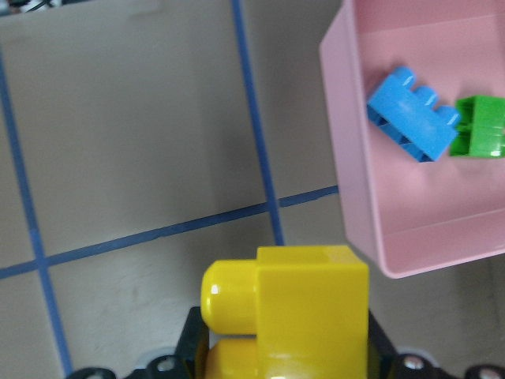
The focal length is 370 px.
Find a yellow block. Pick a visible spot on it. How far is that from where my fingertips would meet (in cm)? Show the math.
Where the fingertips would meet: at (282, 322), depth ≈ 16.0 cm
Yellow block: at (304, 307), depth ≈ 12.6 cm
Ahead = object depth − fingertip depth = 12.6 − 16.0 = -3.4 cm
Right of the fingertips ≈ 0.5 cm
Down from the fingertips ≈ -1.7 cm
Straight-line distance = √(ahead² + right² + down²) = √((-3.4)² + 0.5² + (-1.7)²) = 3.8 cm
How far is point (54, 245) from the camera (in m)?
0.373
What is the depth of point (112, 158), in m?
0.377
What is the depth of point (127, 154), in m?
0.378
